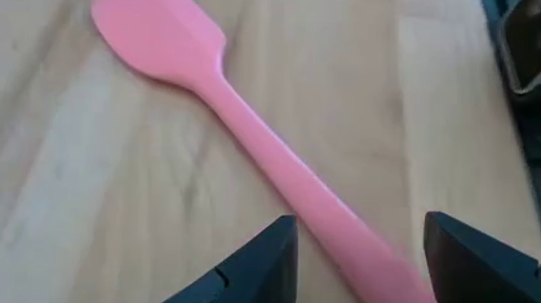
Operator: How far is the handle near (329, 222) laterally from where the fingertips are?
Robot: Left 0.3 in.
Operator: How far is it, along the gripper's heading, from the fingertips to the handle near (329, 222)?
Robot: 0.7 in.
